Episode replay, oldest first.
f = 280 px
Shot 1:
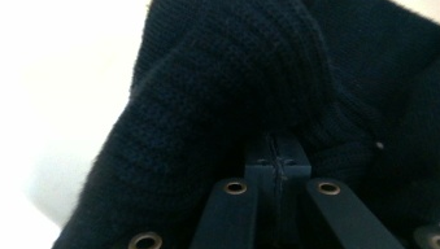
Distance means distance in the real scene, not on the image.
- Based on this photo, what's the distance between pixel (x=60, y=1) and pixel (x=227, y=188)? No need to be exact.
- 0.13 m
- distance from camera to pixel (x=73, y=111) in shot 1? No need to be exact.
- 0.14 m
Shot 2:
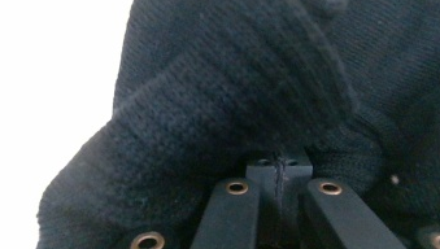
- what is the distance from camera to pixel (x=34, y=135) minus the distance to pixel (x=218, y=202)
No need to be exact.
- 0.07 m
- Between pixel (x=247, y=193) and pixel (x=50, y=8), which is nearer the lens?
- pixel (x=247, y=193)
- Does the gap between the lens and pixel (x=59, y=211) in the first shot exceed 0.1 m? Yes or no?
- yes
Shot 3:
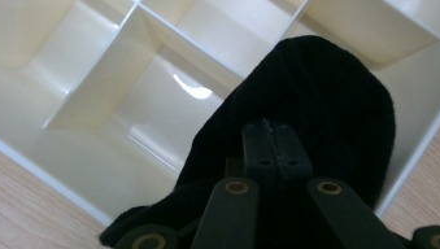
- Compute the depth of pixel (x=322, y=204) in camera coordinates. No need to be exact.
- 0.06 m
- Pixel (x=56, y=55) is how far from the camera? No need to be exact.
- 0.17 m
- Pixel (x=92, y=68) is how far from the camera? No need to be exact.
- 0.12 m
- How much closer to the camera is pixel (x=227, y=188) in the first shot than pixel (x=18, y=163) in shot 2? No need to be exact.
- 0.07 m
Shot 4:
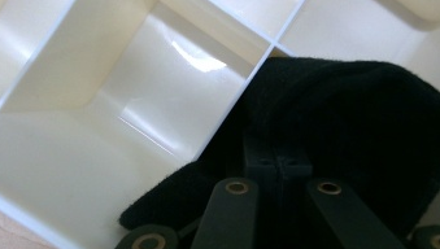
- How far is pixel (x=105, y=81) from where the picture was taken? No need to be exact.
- 0.14 m
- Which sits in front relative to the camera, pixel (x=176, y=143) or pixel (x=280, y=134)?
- pixel (x=280, y=134)
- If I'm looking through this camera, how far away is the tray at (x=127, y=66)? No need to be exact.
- 0.13 m
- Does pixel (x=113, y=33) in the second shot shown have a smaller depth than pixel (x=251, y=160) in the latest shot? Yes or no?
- no
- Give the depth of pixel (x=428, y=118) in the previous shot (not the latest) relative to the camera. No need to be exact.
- 0.09 m
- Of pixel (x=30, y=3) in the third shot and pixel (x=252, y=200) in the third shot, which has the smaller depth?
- pixel (x=252, y=200) in the third shot
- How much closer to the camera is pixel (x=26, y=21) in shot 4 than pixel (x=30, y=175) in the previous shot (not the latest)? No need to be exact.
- 0.03 m
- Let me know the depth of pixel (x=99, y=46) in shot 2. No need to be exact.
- 0.13 m
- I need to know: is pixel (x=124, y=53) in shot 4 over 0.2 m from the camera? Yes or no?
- no
